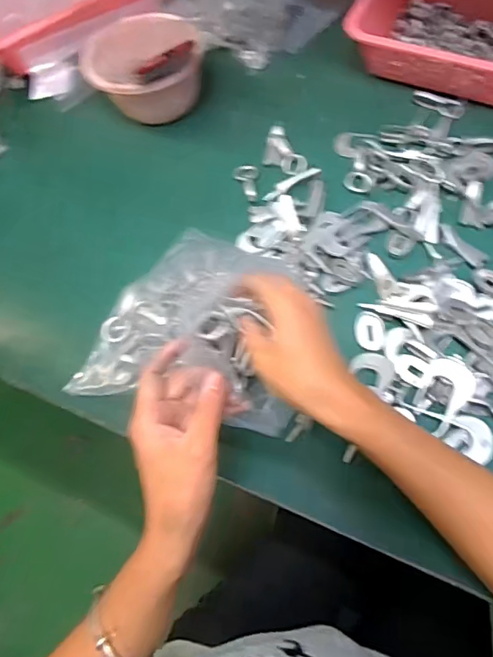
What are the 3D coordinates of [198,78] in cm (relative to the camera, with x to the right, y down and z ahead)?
(-6.5, -34.0, 63.8)

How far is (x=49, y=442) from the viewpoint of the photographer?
4.481 ft

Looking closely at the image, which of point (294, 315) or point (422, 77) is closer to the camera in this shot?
point (294, 315)

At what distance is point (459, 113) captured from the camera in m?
0.590

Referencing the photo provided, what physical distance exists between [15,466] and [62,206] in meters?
0.939

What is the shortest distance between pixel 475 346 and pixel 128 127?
51.6cm

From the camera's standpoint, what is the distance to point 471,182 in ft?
1.758

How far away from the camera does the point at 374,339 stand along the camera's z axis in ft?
1.603

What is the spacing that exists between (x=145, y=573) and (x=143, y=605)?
19 mm

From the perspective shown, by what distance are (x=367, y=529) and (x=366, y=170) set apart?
384 mm

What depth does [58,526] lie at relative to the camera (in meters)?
1.201

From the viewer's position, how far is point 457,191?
0.539m

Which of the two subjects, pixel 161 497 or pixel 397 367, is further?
pixel 397 367

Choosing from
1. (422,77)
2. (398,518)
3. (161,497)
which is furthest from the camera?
(422,77)

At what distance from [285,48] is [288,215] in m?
0.324

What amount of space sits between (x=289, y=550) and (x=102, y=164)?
0.525 m

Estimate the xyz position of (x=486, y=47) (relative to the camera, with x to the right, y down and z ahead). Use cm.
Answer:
(33.8, -39.4, 61.9)

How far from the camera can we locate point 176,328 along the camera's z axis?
1.606ft

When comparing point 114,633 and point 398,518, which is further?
point 398,518

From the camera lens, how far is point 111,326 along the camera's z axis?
51.2 cm

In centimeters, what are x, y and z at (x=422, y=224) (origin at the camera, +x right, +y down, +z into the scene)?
(19.9, -11.8, 52.7)

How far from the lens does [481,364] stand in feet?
1.467

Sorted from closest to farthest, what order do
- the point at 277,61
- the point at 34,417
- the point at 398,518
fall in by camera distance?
the point at 398,518
the point at 277,61
the point at 34,417
